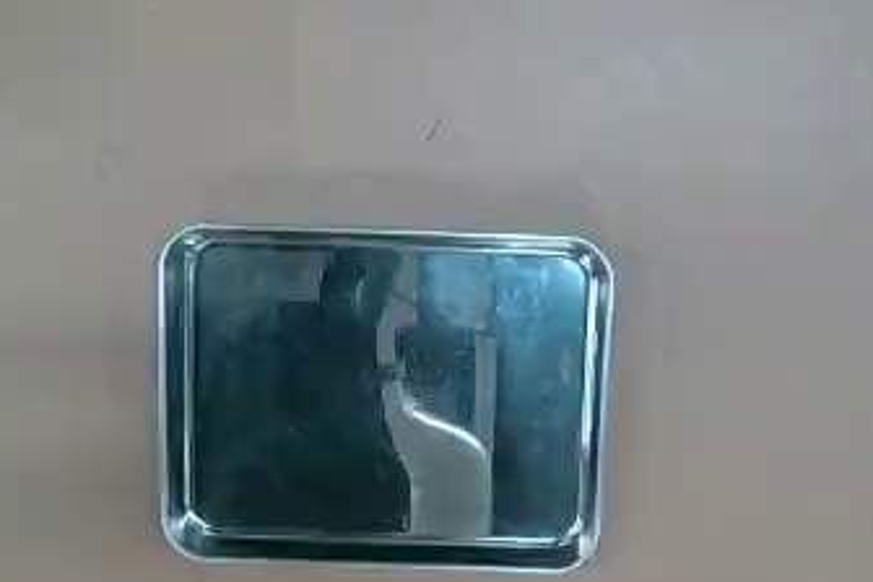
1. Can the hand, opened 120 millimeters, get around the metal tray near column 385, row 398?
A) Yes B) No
B
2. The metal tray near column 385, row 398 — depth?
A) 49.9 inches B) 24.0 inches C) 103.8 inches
B
